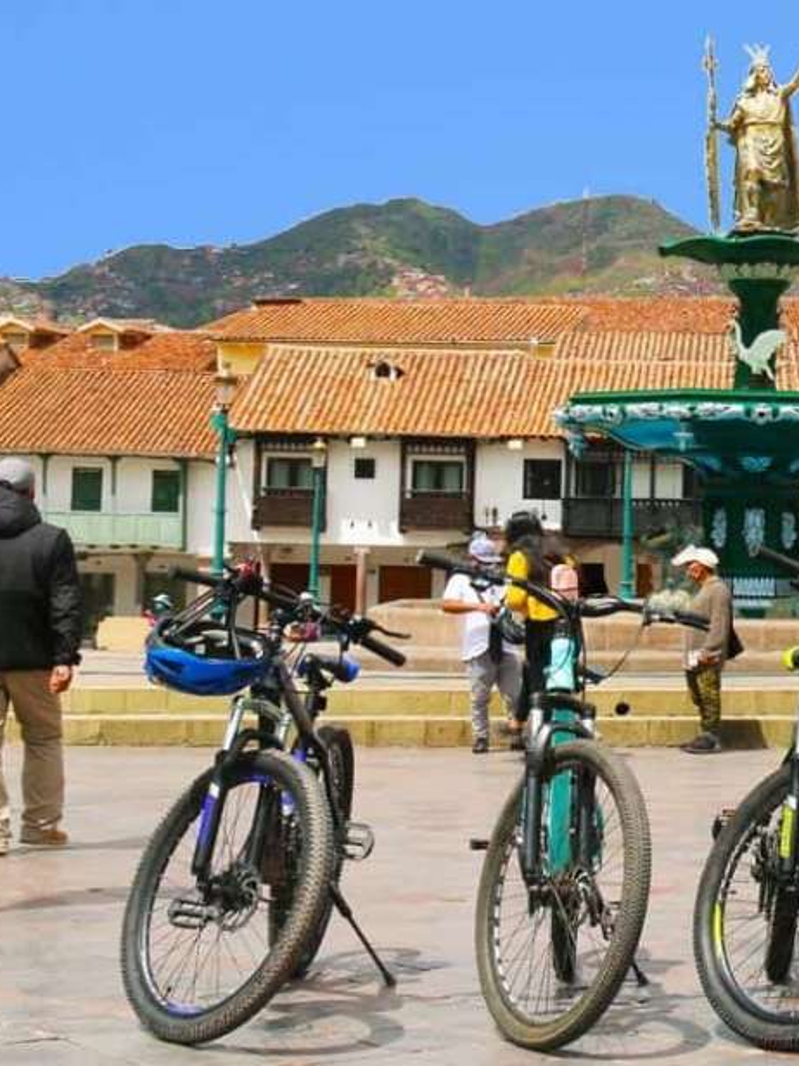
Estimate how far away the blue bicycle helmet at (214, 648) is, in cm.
685.2
